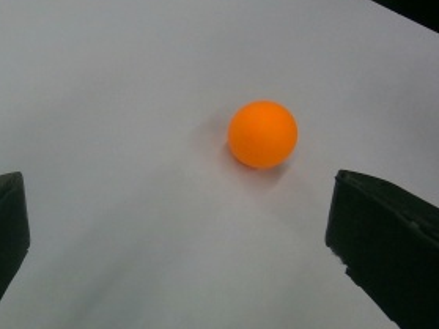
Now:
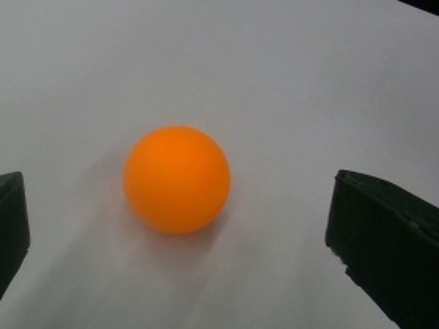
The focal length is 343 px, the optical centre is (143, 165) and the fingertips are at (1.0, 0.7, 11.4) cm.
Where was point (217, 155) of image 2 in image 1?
[290, 123]
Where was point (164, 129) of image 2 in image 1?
[256, 104]
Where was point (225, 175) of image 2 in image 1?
[294, 136]
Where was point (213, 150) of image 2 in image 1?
[288, 120]
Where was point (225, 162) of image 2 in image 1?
[295, 128]
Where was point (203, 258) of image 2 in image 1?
[268, 192]
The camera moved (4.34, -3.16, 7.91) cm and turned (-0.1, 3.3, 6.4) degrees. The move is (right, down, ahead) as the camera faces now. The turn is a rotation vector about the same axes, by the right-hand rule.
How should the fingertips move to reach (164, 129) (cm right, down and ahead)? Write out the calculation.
Same point in image 1: (256, 104)
Lens distortion: small
With the camera's turn undone = (256, 104) rotated by (0.1, -3.3, -6.4) degrees = (227, 93)
Parallax in x = 227 - 164 = 63 px
Pixels from centre = 227 - 143 = 84 px
Depth = (focal length * move right - pixels from centre * move ahead) / parallax = (343 * 4.34 - 84 * 7.91) / 63 = (1488.62 - 664.44) / 63 = 824.18 / 63 = 13.1 cm
Right of the camera = (x - centre x) * depth / focal length = (164 - 143) * 13.1 / 343 = 0.8 cm
Down from the camera = (y - centre y) * depth / focal length = (129 - 165) * 13.1 / 343 = -1.4 cm
Offset = (right, down, depth) - fingertips = (0.8, -1.4, 13.1) - (1.0, 0.7, 11.4) = (-0.2, -2.1, 1.7) cm
Would closing now pinch that exact spot? no
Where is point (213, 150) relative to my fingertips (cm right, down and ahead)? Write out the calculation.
Same point in image 1: (288, 120)
Lens distortion: small
With the camera's turn undone = (288, 120) rotated by (0.1, -3.3, -6.4) degrees = (260, 106)
Parallax in x = 260 - 213 = 47 px
Pixels from centre = 260 - 143 = 117 px
Depth = (focal length * move right - pixels from centre * move ahead) / parallax = (343 * 4.34 - 117 * 7.91) / 47 = (1488.62 - 925.47) / 47 = 563.15 / 47 = 12.0 cm
Right of the camera = (x - centre x) * depth / focal length = (213 - 143) * 12.0 / 343 = 2.4 cm
Down from the camera = (y - centre y) * depth / focal length = (150 - 165) * 12.0 / 343 = -0.5 cm
Offset = (right, down, depth) - fingertips = (2.4, -0.5, 12.0) - (1.0, 0.7, 11.4) = (1.4, -1.2, 0.6) cm
Would closing now pinch that exact spot? maybe
